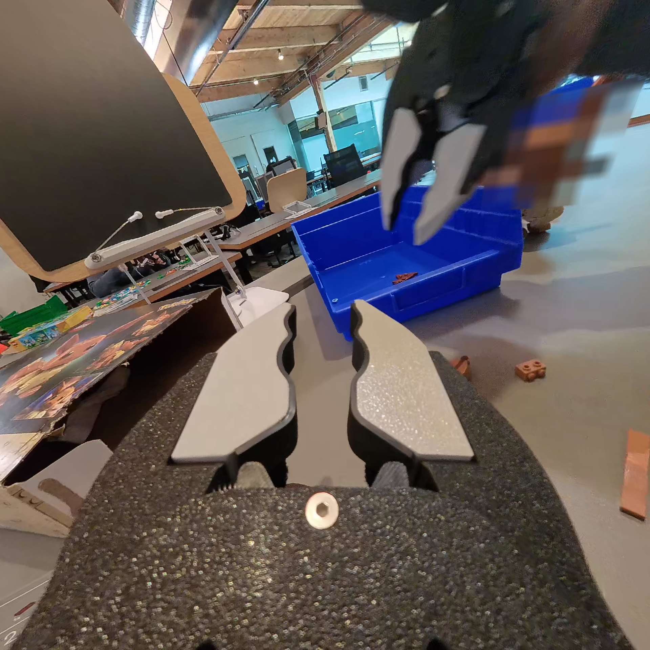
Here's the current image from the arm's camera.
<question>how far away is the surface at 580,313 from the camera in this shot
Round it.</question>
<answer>approximately 24 centimetres</answer>
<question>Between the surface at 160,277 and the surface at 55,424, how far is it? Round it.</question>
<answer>approximately 189 centimetres</answer>
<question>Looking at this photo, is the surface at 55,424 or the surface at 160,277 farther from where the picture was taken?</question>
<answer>the surface at 160,277</answer>
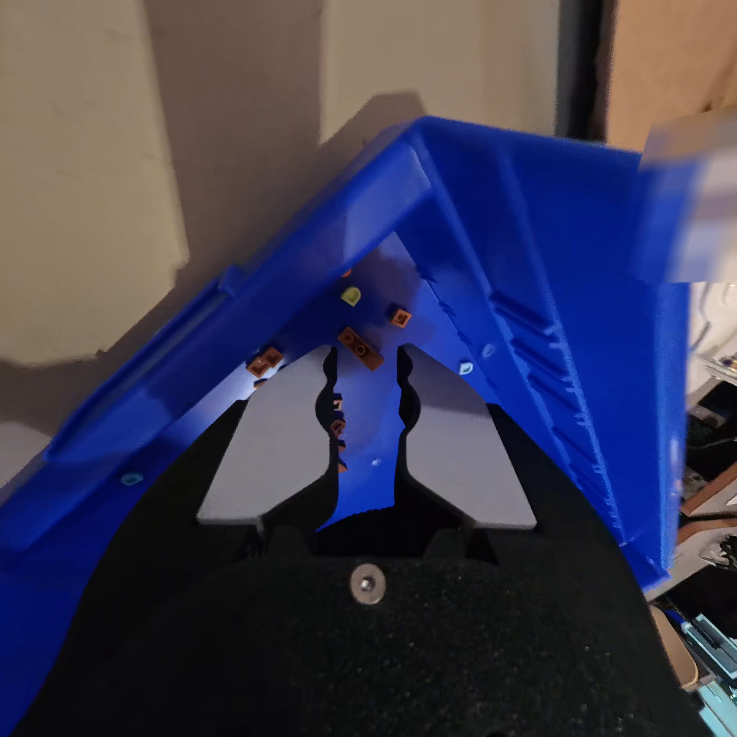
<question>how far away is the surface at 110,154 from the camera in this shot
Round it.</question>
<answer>approximately 10 centimetres</answer>
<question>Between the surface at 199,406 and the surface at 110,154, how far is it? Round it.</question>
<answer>approximately 10 centimetres</answer>
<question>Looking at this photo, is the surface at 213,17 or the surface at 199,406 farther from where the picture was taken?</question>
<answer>the surface at 199,406</answer>
